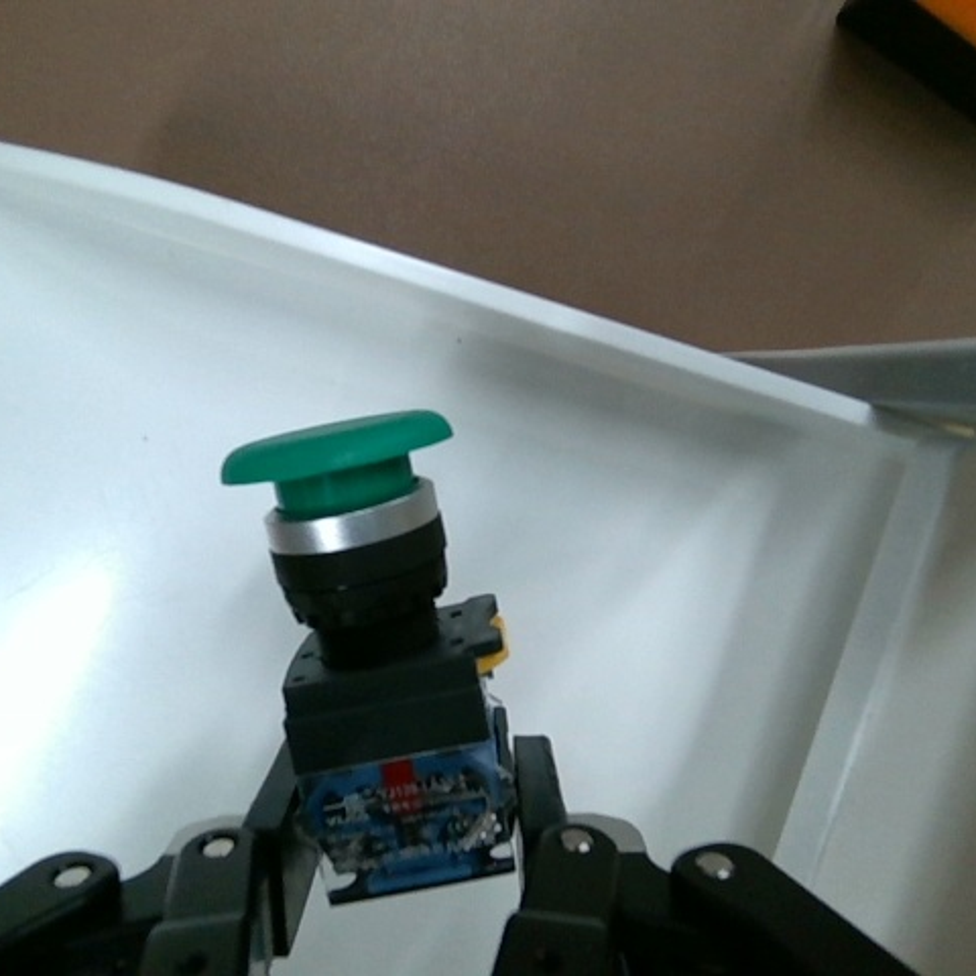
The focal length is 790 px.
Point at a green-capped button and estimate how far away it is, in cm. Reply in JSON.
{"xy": [332, 468], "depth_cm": 12.1}
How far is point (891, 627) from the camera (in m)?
0.19
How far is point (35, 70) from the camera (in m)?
0.26
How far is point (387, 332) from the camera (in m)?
0.21
